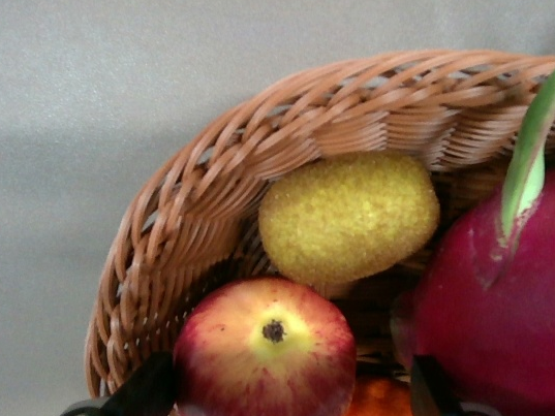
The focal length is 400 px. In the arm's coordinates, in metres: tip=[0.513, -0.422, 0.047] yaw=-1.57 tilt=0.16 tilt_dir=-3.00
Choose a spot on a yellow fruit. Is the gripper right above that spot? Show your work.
Yellow fruit: pixel (346, 217)
Going straight down, the gripper lands at: (294, 377)
Gap right in the image ≈ 0.020 m
Gap up in the image ≈ 0.071 m
Image right, in the arm's axes = (cos(yaw), sin(yaw)) = (cos(-1.57), sin(-1.57)) = (0.001, -1.000)
Image up, in the arm's axes = (-sin(yaw), cos(yaw)) = (1.000, 0.001)
Move = gap right × image right + gap up × image up = 0.020 × (0.001, -1.000) + 0.071 × (1.000, 0.001) = (0.071, -0.020) m
Target = tip + move = (0.513, -0.422) + (0.071, -0.020) = (0.584, -0.442) m
Length of the move = √(0.071² + (-0.020)²) = 0.074 m
Lined up (within 0.02 m)? 0.074 ≥ 0.02, so no
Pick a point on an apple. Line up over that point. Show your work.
Apple: pixel (266, 368)
Going straight down, the gripper lands at: (294, 377)
Gap right in the image ≈ -0.008 m
Gap up in the image ≈ 0.022 m
Image right, in the arm's axes = (cos(yaw), sin(yaw)) = (cos(-1.57), sin(-1.57)) = (0.001, -1.000)
Image up, in the arm's axes = (-sin(yaw), cos(yaw)) = (1.000, 0.001)
Move = gap right × image right + gap up × image up = -0.008 × (0.001, -1.000) + 0.022 × (1.000, 0.001) = (0.022, 0.008) m
Target = tip + move = (0.513, -0.422) + (0.022, 0.008) = (0.535, -0.414) m
Length of the move = √(0.022² + 0.008²) = 0.023 m
Lined up to begin with (within 0.02 m)? 0.023 ≥ 0.02, so no
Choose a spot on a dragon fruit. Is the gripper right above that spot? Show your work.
Dragon fruit: pixel (550, 305)
Going straight down, the gripper lands at: (294, 377)
Gap right in the image ≈ 0.070 m
Gap up in the image ≈ 0.054 m
Image right, in the arm's axes = (cos(yaw), sin(yaw)) = (cos(-1.57), sin(-1.57)) = (0.001, -1.000)
Image up, in the arm's axes = (-sin(yaw), cos(yaw)) = (1.000, 0.001)
Move = gap right × image right + gap up × image up = 0.070 × (0.001, -1.000) + 0.054 × (1.000, 0.001) = (0.054, -0.070) m
Target = tip + move = (0.513, -0.422) + (0.054, -0.070) = (0.567, -0.492) m
Length of the move = √(0.054² + (-0.070)²) = 0.088 m
Lined up (within 0.02 m)? 0.088 ≥ 0.02, so no
